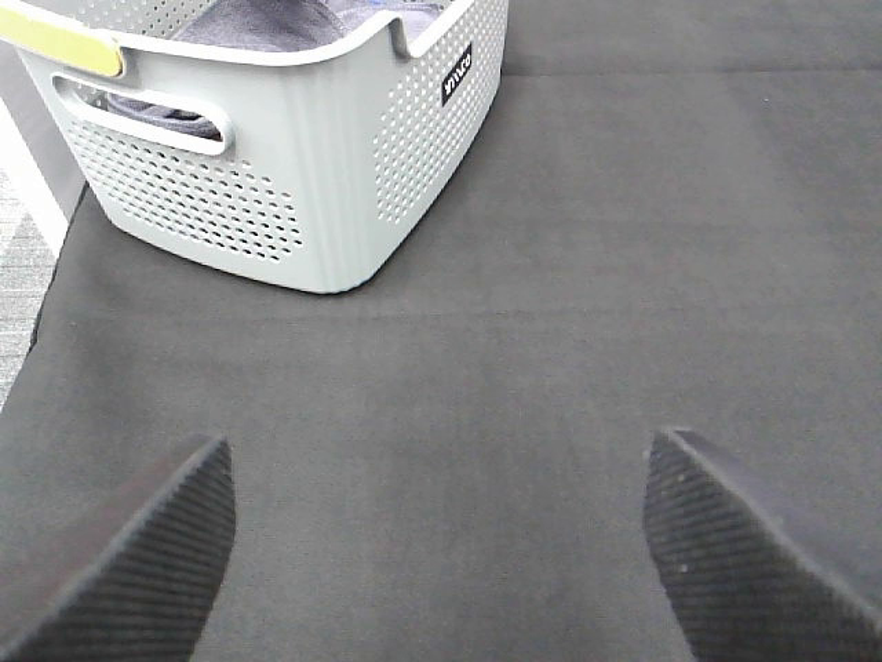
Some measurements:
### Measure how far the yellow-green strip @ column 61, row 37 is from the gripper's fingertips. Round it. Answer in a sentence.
The fingertips are 36 centimetres from the yellow-green strip @ column 61, row 37.

